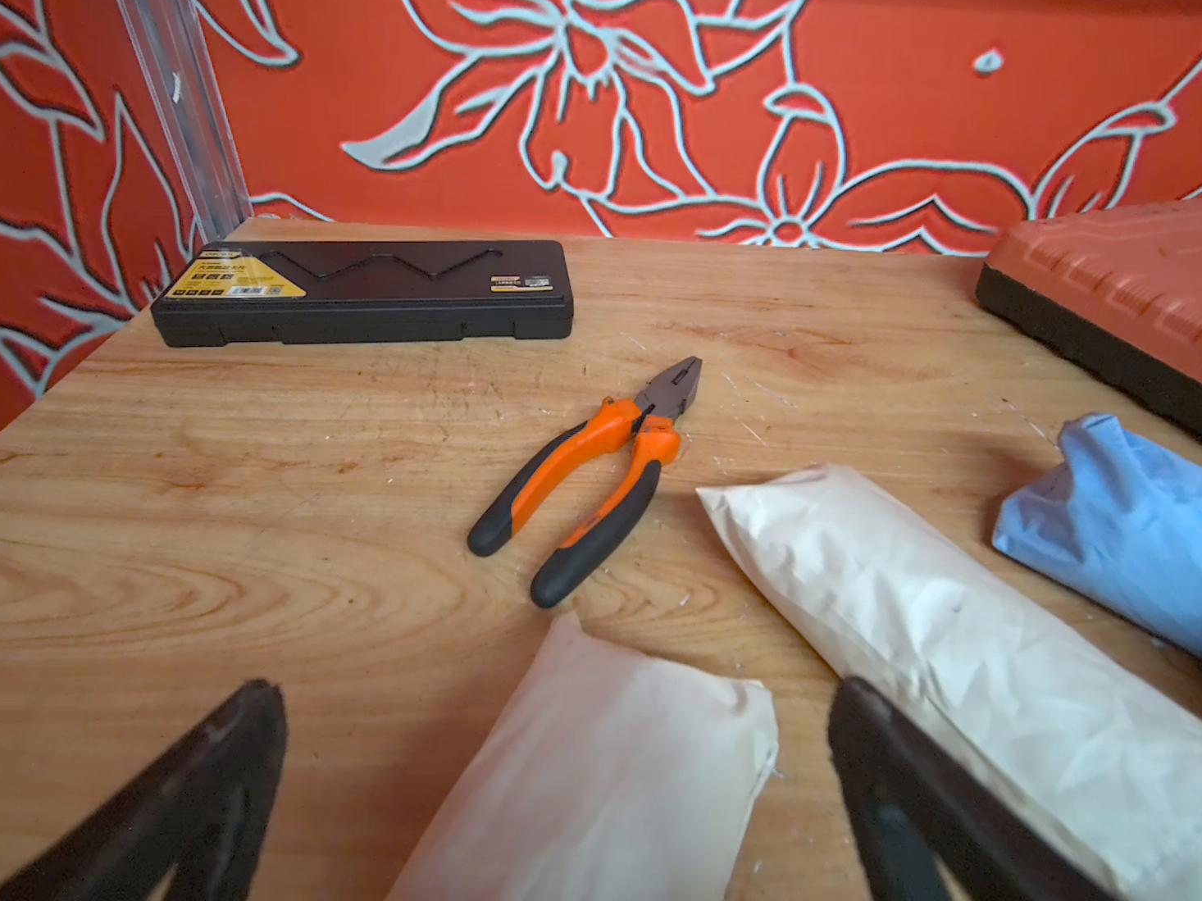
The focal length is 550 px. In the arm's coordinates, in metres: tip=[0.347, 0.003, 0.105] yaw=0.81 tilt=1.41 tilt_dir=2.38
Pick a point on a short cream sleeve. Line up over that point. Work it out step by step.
Short cream sleeve: pixel (598, 778)
Spot straight below the gripper: (551, 817)
Offset right in the image ≈ 0.011 m
Offset up in the image ≈ 0.008 m
Image right, in the arm's axes = (cos(yaw), sin(yaw)) = (cos(0.81), sin(0.81)) = (0.689, 0.724)
Image up, in the arm's axes = (-sin(yaw), cos(yaw)) = (-0.724, 0.689)
Move = offset right × image right + offset up × image up = 0.011 × (0.689, 0.724) + 0.008 × (-0.724, 0.689) = (0.002, 0.013) m
New position = tip + move = (0.347, 0.003) + (0.002, 0.013) = (0.349, 0.016) m
Distance to move = √(0.002² + 0.013²) = 0.013 m
Lined up already (within 0.02 m)? 0.013 < 0.02, so yes
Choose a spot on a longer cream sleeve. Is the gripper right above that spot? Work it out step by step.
Longer cream sleeve: pixel (951, 640)
Spot straight below the gripper: (551, 817)
Offset right in the image ≈ 0.112 m
Offset up in the image ≈ 0.040 m
Image right, in the arm's axes = (cos(yaw), sin(yaw)) = (cos(0.81), sin(0.81)) = (0.689, 0.724)
Image up, in the arm's axes = (-sin(yaw), cos(yaw)) = (-0.724, 0.689)
Move = offset right × image right + offset up × image up = 0.112 × (0.689, 0.724) + 0.040 × (-0.724, 0.689) = (0.048, 0.109) m
New position = tip + move = (0.347, 0.003) + (0.048, 0.109) = (0.395, 0.112) m
Distance to move = √(0.048² + 0.109²) = 0.119 m
Lined up (within 0.02 m)? 0.119 ≥ 0.02, so no
